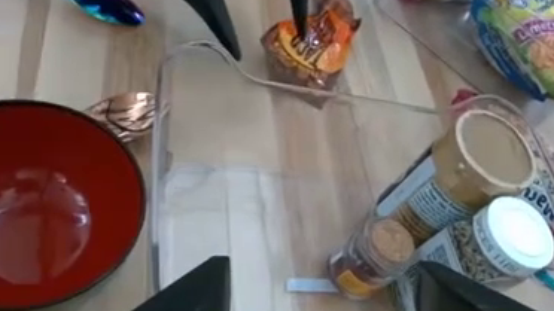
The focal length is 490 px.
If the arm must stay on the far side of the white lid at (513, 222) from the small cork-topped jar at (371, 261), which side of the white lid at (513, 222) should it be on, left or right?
right
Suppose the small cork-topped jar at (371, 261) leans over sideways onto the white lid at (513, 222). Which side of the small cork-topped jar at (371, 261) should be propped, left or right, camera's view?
right
